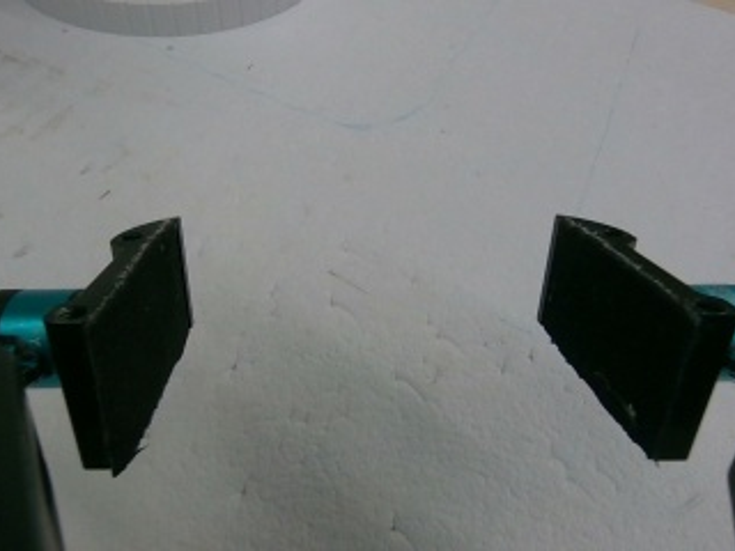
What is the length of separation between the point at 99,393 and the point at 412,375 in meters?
0.091

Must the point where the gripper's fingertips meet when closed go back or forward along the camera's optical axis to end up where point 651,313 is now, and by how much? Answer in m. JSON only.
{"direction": "back", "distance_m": 0.032}

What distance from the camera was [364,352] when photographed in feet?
0.477

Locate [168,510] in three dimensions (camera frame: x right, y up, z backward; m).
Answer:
(-0.047, -0.056, -0.114)

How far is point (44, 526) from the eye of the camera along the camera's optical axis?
0.044m

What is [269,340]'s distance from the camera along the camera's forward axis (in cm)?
14.3

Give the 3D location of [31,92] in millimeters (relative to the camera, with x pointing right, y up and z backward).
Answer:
(-134, 73, -187)

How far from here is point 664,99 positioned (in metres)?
0.235

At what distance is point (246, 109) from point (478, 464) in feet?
0.504

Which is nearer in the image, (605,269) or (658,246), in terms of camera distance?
(605,269)

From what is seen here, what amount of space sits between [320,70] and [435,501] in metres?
0.177

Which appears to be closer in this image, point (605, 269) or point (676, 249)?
point (605, 269)

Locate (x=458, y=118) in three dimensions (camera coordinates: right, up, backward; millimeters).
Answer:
(37, 65, -210)

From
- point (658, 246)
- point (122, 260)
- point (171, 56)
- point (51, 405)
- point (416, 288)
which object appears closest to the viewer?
point (122, 260)

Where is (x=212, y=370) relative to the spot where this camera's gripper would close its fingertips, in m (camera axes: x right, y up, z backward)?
(-0.042, -0.020, -0.022)

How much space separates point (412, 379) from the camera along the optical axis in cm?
14.3

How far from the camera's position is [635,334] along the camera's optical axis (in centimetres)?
8.4

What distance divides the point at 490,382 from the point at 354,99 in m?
0.128

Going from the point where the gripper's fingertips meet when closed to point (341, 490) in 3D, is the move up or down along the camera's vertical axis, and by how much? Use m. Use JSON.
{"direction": "down", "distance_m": 0.047}

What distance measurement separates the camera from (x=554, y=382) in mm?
150

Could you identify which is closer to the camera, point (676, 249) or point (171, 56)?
point (676, 249)

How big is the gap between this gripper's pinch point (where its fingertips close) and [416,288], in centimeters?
5.1

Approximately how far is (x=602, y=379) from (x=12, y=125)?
20.9 cm

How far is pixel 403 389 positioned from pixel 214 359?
53 mm

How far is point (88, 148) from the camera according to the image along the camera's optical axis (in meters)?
0.175

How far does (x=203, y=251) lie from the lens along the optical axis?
0.157 meters

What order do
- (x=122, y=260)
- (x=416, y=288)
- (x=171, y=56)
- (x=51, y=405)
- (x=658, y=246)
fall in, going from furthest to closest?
1. (x=171, y=56)
2. (x=658, y=246)
3. (x=416, y=288)
4. (x=51, y=405)
5. (x=122, y=260)
